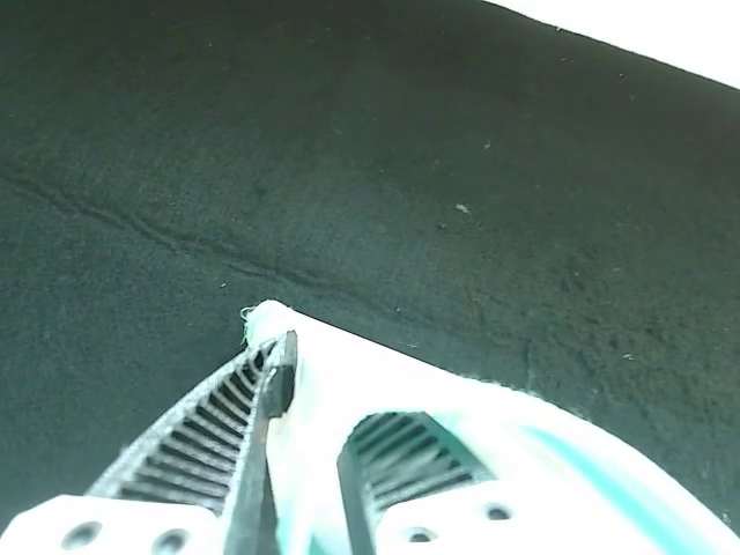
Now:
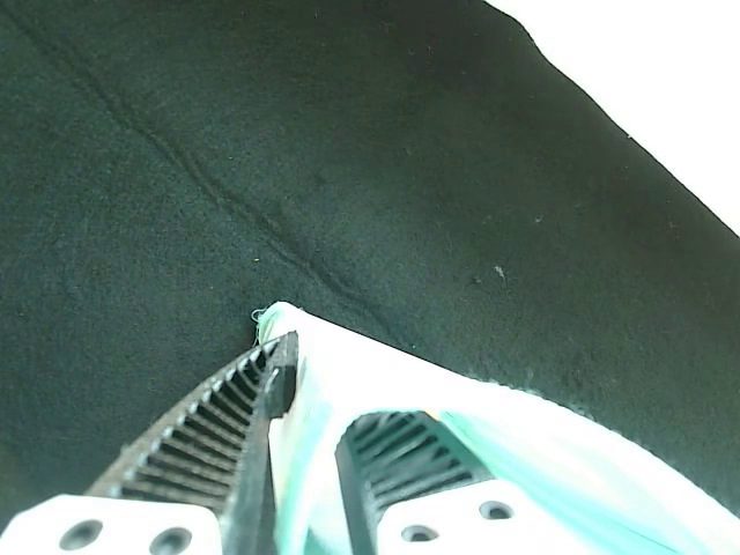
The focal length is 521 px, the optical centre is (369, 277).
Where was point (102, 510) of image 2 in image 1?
on the gripper
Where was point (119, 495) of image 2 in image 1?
on the gripper
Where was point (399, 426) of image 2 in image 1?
on the gripper
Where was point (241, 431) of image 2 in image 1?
on the gripper
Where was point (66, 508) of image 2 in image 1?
on the gripper
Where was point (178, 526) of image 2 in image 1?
on the gripper
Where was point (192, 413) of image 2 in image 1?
on the gripper
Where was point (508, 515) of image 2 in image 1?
on the gripper
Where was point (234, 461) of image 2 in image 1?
on the gripper
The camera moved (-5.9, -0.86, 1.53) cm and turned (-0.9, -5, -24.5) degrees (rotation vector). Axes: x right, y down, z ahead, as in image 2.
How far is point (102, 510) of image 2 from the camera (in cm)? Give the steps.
Match in image 1: it moves with the camera, so can't triangulate
Depth by eye ~ 7.0 cm
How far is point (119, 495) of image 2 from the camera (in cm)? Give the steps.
Match in image 1: it moves with the camera, so can't triangulate
Depth by eye ~ 7.8 cm
